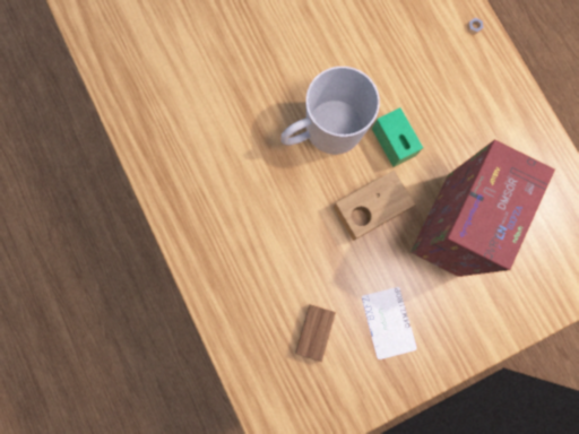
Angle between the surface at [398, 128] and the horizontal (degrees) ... 1
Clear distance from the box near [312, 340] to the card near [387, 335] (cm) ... 4
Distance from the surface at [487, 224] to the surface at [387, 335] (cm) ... 22
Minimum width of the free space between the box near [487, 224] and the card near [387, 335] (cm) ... 5
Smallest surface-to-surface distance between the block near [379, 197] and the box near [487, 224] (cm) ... 3
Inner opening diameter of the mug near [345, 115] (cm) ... 9
